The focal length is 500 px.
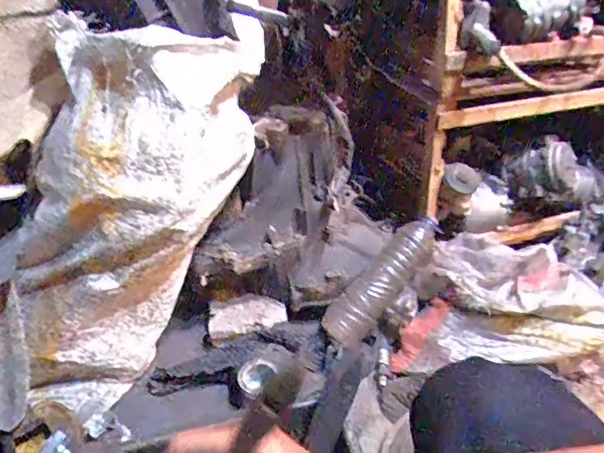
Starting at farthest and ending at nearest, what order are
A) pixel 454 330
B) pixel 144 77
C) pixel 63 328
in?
pixel 454 330
pixel 63 328
pixel 144 77

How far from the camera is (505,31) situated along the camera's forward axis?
0.944 meters

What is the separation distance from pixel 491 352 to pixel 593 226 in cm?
44.3

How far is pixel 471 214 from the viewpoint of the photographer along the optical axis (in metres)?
1.053

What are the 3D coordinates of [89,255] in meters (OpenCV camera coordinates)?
(-0.324, 0.044, 0.767)

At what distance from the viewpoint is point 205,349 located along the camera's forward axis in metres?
1.018

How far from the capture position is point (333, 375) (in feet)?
3.145

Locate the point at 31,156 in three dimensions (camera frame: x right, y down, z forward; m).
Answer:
(-0.405, -0.105, 0.749)

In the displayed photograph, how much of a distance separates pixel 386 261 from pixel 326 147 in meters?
0.254

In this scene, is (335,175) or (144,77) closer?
(144,77)

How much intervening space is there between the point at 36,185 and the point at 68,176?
0.112 metres

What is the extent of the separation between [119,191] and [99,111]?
0.364 feet

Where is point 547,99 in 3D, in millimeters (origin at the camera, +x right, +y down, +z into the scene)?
(467, -241, 936)

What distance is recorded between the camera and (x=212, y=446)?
0.307 m

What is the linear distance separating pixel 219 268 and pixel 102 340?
243mm

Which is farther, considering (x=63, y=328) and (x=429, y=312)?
(x=429, y=312)

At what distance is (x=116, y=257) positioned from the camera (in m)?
0.774

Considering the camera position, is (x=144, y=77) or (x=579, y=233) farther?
(x=579, y=233)

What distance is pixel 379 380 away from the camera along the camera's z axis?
95.4cm

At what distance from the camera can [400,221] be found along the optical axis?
1.169 metres

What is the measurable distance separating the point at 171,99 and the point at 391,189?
585 millimetres

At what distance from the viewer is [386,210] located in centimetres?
116.5

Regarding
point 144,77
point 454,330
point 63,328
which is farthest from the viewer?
point 454,330
